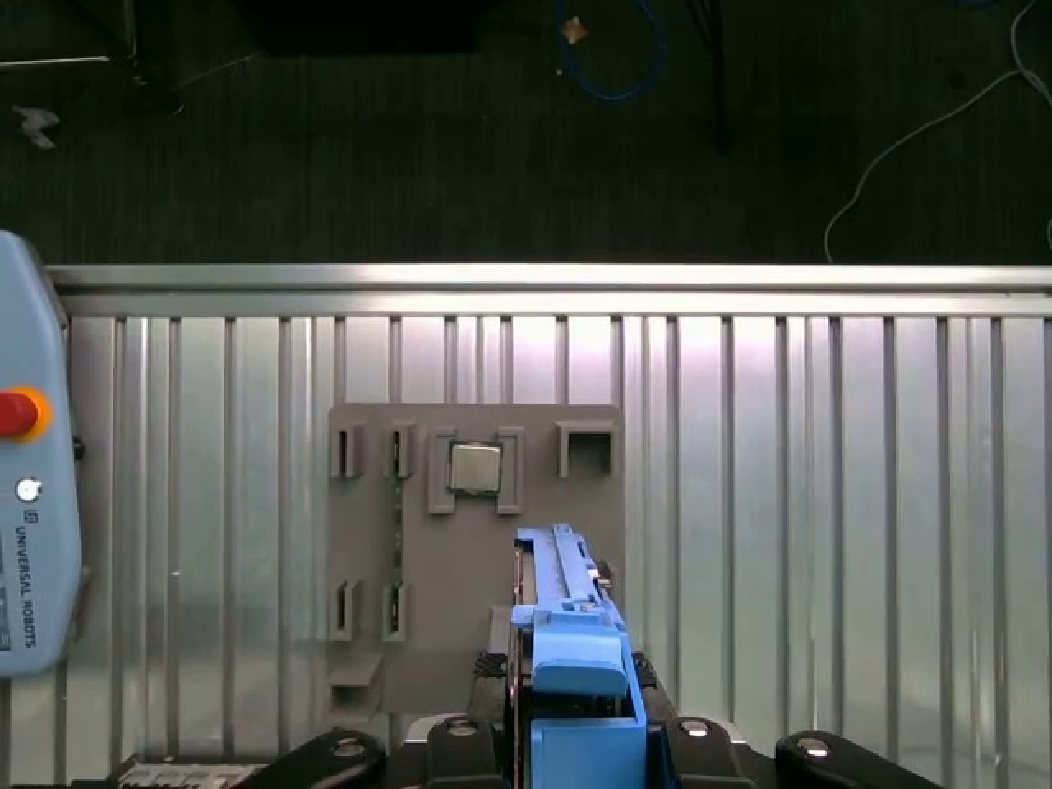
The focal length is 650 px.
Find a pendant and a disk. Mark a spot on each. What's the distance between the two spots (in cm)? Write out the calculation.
Pendant: pixel (25, 544), depth ≈ 42.0 cm
Disk: pixel (567, 633), depth ≈ 12.7 cm
Gap across the image ≈ 33.9 cm
Depth gap = 42.0 - 12.7 = 29.3 cm
Distance = √(gap across the image² + depth gap²) = √(33.9² + 29.3²) = 44.8 cm
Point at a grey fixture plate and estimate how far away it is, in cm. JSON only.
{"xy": [475, 544], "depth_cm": 45.3}
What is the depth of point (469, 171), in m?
1.30
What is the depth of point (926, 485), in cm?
46.8
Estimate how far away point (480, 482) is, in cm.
44.2
